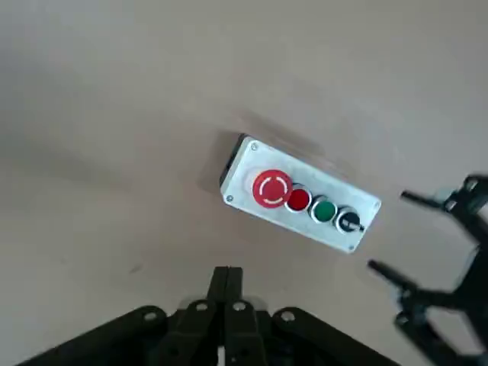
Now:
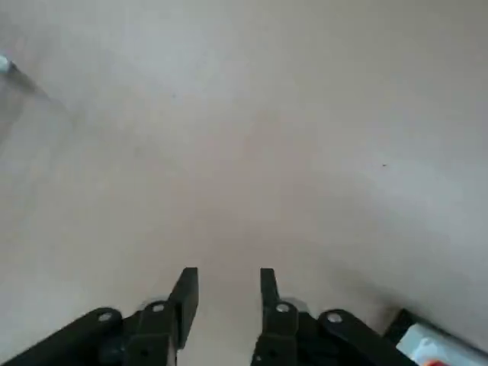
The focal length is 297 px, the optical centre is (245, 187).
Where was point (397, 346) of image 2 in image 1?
[229, 171]
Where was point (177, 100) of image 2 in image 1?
out of view
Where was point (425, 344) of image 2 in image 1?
[252, 147]
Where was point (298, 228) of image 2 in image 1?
[75, 10]
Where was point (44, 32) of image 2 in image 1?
out of view
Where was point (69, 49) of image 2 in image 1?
out of view
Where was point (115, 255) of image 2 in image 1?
out of view
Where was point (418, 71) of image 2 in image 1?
out of view
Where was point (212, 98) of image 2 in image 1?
out of view
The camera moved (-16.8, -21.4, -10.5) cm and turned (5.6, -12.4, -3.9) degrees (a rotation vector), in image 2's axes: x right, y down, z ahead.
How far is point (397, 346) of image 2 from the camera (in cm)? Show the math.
Match in image 1: (229, 171)
Lens distortion: small
Without the rotation = (229, 171) rotated by (-5.6, 12.4, 3.9) degrees = (294, 201)
Shift in y = 201 - 346 = -145 px
Pixels from centre = 201 - 187 = 14 px
Depth = (focal length × move down - pixels from centre × move ahead) / shift = (297 × (-21.4) - 14 × (-10.5)) / (-145) = (-6355.8 - (-147)) / (-145) = -6208.8 / (-145) = 42.8 cm
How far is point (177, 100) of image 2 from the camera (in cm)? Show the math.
Match in image 1: out of view, so can't triangulate
Estimated depth ≈ 41.6 cm
